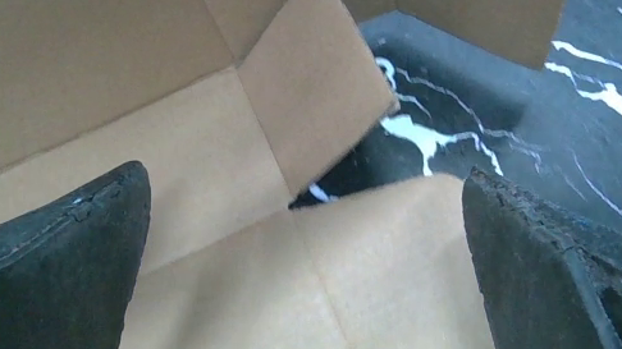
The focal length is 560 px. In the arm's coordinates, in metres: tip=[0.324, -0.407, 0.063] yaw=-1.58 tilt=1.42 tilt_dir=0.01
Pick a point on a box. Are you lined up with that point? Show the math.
Box: pixel (17, 53)
Spot straight below the gripper: (323, 228)
Gap right in the image: about -0.088 m
Gap up in the image: about 0.041 m
Image right, in the arm's axes = (cos(yaw), sin(yaw)) = (cos(-1.58), sin(-1.58)) = (-0.009, -1.000)
Image up, in the arm's axes = (-sin(yaw), cos(yaw)) = (1.000, -0.009)
Move = gap right * image right + gap up * image up = -0.088 * (-0.009, -1.000) + 0.041 * (1.000, -0.009) = (0.042, 0.088) m
New position = tip + move = (0.324, -0.407) + (0.042, 0.088) = (0.366, -0.319) m
Distance to move = sqrt(0.042^2 + 0.088^2) = 0.098 m
Lined up (within 0.02 m)? 0.098 >= 0.02, so no
